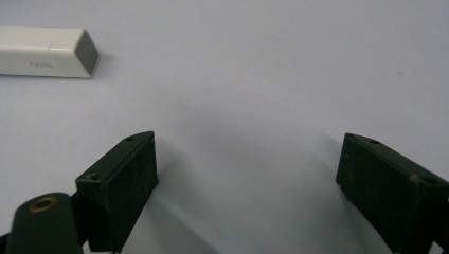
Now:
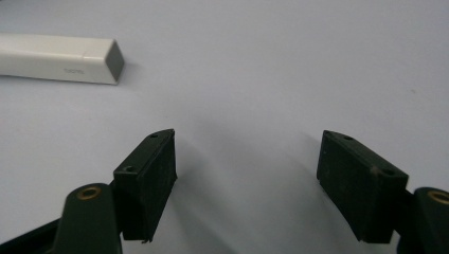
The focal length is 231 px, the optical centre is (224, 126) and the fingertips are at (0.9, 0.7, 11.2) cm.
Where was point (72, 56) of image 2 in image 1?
[37, 48]
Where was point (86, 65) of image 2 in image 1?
[53, 57]
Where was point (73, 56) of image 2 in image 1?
[38, 48]
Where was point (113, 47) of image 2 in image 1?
[84, 37]
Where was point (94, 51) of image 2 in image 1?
[62, 42]
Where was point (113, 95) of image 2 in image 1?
[88, 90]
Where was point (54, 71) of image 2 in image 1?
[18, 65]
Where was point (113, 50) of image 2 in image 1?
[84, 40]
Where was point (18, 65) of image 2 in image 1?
out of view
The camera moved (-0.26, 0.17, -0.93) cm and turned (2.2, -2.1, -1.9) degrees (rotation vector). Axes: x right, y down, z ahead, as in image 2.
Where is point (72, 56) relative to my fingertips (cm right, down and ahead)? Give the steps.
Match in image 1: (37, 48)
Lens distortion: small
Corrected for the turn = (37, 48) rotated by (-2.2, 2.1, 1.9) degrees = (55, 54)
Parallax in x = 55 - 72 = -17 px
Pixels from centre = 55 - 224 = -169 px
Depth = (focal length * move right - pixels from centre * move ahead) / parallax = (231 * (-0.26) - (-169) * (-0.93)) / (-17) = (-60.06 - 157.17) / (-17) = -217.23 / (-17) = 12.8 cm
Right of the camera = (x - centre x) * depth / focal length = (72 - 224) * 12.8 / 231 = -8.4 cm
Down from the camera = (y - centre y) * depth / focal length = (56 - 126) * 12.8 / 231 = -3.9 cm
From the fingertips = (right, down, depth) - fingertips = (-8.4, -3.9, 12.8) - (0.9, 0.7, 11.2) = (-9.3, -4.6, 1.6) cm
Is that point where the fingertips would close? no
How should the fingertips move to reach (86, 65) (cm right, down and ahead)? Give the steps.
Match in image 1: (53, 57)
Lens distortion: small
Corrected for the turn = (53, 57) rotated by (-2.2, 2.1, 1.9) degrees = (70, 63)
Parallax in x = 70 - 86 = -16 px
Pixels from centre = 70 - 224 = -154 px
Depth = (focal length * move right - pixels from centre * move ahead) / parallax = (231 * (-0.26) - (-154) * (-0.93)) / (-16) = (-60.06 - 143.22) / (-16) = -203.28 / (-16) = 12.7 cm
Right of the camera = (x - centre x) * depth / focal length = (86 - 224) * 12.7 / 231 = -7.6 cm
Down from the camera = (y - centre y) * depth / focal length = (65 - 126) * 12.7 / 231 = -3.4 cm
From the fingertips = (right, down, depth) - fingertips = (-7.6, -3.4, 12.7) - (0.9, 0.7, 11.2) = (-8.5, -4.1, 1.5) cm
Is that point where the fingertips would close? no
